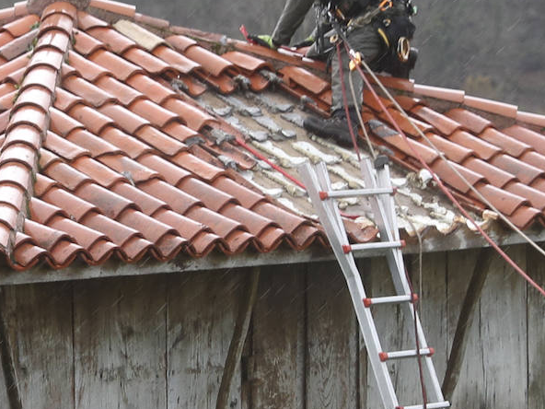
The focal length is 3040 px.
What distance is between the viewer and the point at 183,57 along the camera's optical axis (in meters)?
14.1

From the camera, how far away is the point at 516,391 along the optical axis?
1443 centimetres

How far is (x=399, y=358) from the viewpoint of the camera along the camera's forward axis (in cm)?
1238

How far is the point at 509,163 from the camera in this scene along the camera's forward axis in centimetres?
1362

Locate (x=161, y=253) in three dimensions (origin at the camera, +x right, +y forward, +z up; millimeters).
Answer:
(-375, 10289, -167)

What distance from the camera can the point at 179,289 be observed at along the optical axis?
40.0 feet

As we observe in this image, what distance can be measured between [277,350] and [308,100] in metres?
1.67

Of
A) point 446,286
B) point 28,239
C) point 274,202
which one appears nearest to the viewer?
point 28,239

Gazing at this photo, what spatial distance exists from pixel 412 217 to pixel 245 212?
137cm

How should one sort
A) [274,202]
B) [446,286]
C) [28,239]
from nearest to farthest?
[28,239], [274,202], [446,286]

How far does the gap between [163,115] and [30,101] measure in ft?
2.28

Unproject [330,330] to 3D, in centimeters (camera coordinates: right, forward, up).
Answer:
(25, 1307, -54)

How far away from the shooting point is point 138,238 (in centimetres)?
1028

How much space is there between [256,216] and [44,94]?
1735mm

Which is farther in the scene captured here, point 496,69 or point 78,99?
point 496,69

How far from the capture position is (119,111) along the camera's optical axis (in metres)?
12.6

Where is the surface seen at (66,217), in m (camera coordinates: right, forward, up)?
(-0.71, 10.41, -0.05)

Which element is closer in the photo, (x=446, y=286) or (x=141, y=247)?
(x=141, y=247)

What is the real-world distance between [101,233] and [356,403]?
3.39 meters

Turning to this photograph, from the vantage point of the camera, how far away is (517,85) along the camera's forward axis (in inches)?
2591

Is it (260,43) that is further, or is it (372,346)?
(260,43)

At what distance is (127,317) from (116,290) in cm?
15

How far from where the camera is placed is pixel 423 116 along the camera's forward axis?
1442 cm
